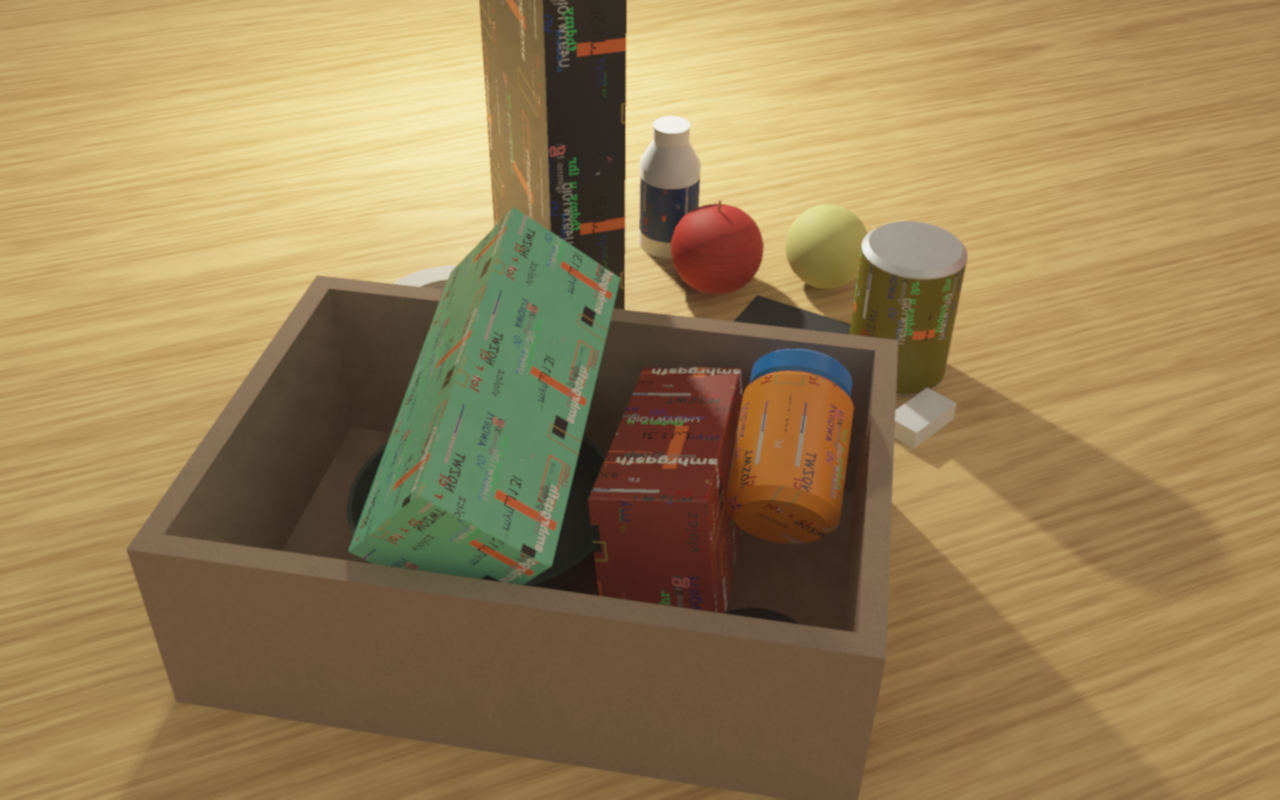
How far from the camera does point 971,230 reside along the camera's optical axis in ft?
3.756

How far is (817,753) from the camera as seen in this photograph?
0.655 meters

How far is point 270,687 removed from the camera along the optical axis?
27.68 inches

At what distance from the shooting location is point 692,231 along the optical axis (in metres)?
1.021

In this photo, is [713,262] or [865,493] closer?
[865,493]

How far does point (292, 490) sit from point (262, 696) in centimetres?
15.5

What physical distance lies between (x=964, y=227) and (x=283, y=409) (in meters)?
0.639

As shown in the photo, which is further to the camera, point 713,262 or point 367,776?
point 713,262

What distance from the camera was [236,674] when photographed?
0.701 meters

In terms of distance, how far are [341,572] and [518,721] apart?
4.94 inches

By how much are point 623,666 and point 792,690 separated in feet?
0.274

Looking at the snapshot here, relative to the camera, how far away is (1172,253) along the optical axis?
3.670ft

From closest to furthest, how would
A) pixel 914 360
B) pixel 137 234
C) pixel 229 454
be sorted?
pixel 229 454 → pixel 914 360 → pixel 137 234

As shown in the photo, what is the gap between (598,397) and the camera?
858mm

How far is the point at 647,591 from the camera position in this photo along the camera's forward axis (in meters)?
0.692

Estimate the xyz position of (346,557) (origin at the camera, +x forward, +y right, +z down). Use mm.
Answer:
(814, -185, 99)

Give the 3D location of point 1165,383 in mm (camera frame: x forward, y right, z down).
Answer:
(972, 395, -12)

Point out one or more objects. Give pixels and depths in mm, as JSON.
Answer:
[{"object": "jar", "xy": [791, 447], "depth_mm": 708}, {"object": "can", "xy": [910, 297], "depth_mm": 897}]
